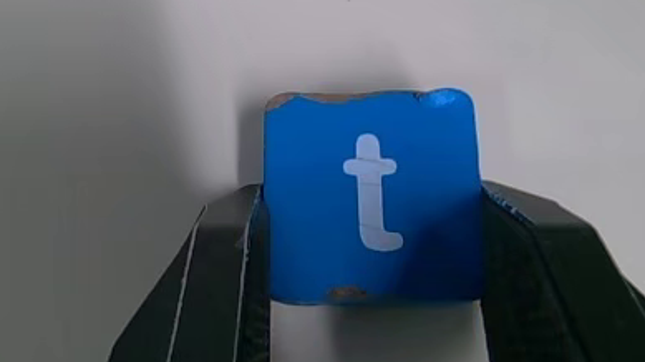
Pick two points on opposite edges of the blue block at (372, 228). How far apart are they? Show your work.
True span: about 3.0 cm
Opposite edges: (369, 95), (375, 301)
Span in pixels = sqrt((375 - 369)^2 + (301 - 95)^2) = 206 px
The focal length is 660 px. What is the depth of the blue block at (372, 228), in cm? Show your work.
Depth = focal length * true span / span in pixels = 660 * 3.0 / 206 = 9.6 cm
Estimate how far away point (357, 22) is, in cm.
11.4
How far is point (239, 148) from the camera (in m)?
0.111
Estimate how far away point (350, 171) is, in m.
0.096
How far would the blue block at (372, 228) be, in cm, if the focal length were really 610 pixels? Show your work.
Depth = focal length * true span / span in pixels = 610 * 3.0 / 206 = 8.9 cm
